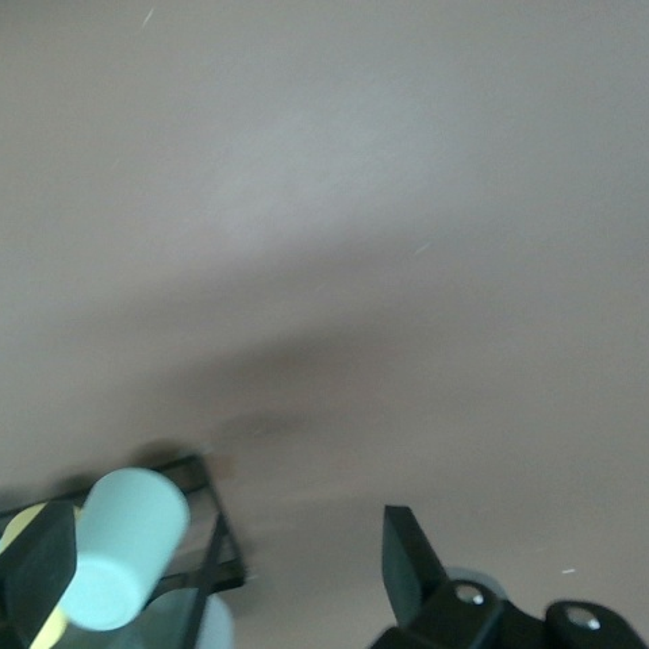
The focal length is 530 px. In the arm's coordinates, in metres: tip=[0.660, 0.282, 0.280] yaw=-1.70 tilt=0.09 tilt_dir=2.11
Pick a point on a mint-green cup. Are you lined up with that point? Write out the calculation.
Mint-green cup: pixel (127, 546)
Where the gripper would land: (274, 341)
Offset right in the picture ≈ -0.086 m
Offset up in the picture ≈ -0.103 m
Picture right, in the arm's axes = (cos(yaw), sin(yaw)) = (cos(-1.70), sin(-1.70)) = (-0.129, -0.992)
Picture up, in the arm's axes = (-sin(yaw), cos(yaw)) = (0.992, -0.129)
Move = offset right · picture right + offset up · picture up = -0.086 · (-0.129, -0.992) + (-0.103) · (0.992, -0.129) = (-0.091, 0.099) m
Target = tip + move = (0.660, 0.282) + (-0.091, 0.099) = (0.569, 0.381) m
Distance to move = √((-0.091)² + 0.099²) = 0.134 m
Lined up (within 0.02 m)? 0.134 ≥ 0.02, so no
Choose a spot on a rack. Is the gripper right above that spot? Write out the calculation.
Rack: pixel (219, 541)
Where the gripper would land: (274, 341)
Offset right in the picture ≈ -0.046 m
Offset up in the picture ≈ -0.161 m
Picture right, in the arm's axes = (cos(yaw), sin(yaw)) = (cos(-1.70), sin(-1.70)) = (-0.129, -0.992)
Picture up, in the arm's axes = (-sin(yaw), cos(yaw)) = (0.992, -0.129)
Move = offset right · picture right + offset up · picture up = -0.046 · (-0.129, -0.992) + (-0.161) · (0.992, -0.129) = (-0.154, 0.066) m
Target = tip + move = (0.660, 0.282) + (-0.154, 0.066) = (0.506, 0.348) m
Distance to move = √((-0.154)² + 0.066²) = 0.168 m
Lined up (within 0.02 m)? 0.168 ≥ 0.02, so no
